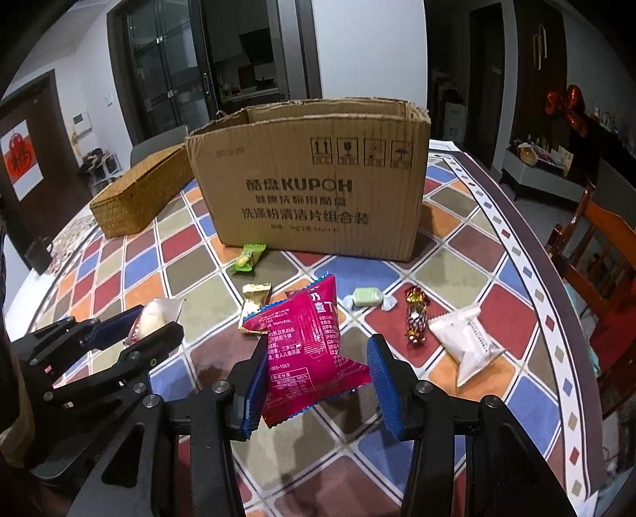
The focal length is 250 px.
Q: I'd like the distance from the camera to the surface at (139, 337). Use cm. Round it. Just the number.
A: 13
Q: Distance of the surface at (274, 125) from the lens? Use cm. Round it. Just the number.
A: 17
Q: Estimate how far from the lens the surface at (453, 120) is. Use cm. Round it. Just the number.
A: 250
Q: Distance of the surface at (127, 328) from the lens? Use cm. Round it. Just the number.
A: 13
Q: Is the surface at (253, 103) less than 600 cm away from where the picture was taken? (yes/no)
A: Yes.
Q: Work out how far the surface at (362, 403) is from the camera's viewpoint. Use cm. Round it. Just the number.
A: 16
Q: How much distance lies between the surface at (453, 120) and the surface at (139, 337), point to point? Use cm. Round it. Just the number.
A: 373
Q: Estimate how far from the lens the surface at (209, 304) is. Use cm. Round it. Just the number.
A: 24
